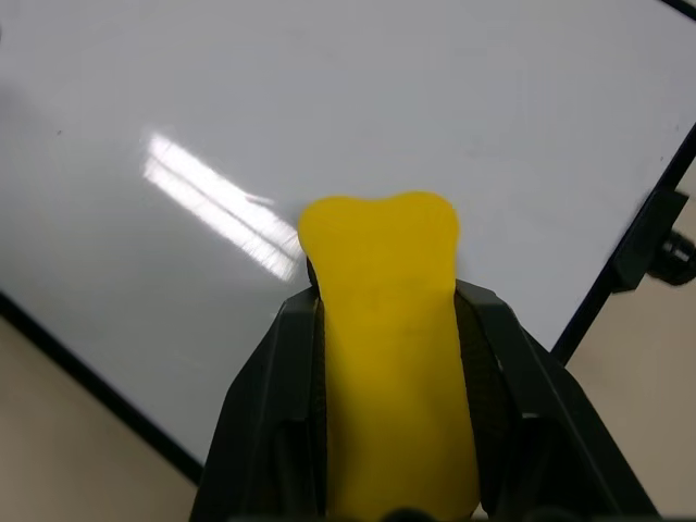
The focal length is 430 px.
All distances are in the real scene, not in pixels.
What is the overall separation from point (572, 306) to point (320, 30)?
0.10 m

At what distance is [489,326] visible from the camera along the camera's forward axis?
0.07 meters

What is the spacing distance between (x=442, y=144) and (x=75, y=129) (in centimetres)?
10.0

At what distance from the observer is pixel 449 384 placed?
84mm

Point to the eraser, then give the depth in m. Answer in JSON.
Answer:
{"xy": [392, 338], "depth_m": 0.087}

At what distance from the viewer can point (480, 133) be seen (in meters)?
0.12

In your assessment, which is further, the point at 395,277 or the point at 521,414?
the point at 395,277

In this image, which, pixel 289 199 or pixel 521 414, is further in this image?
pixel 289 199

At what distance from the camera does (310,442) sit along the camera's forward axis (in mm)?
62

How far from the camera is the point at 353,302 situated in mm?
90

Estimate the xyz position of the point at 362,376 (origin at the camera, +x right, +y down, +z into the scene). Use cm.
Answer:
(0.4, 2.3, 8.4)

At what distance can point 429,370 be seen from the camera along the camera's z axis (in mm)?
85

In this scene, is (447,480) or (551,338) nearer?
(447,480)

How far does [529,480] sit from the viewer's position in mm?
65

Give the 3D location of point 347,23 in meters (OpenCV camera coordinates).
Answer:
(0.001, -0.071, 0.128)

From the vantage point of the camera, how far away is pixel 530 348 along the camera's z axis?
2.79 inches

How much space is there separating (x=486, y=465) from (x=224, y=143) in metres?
0.10

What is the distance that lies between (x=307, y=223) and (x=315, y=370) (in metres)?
0.04
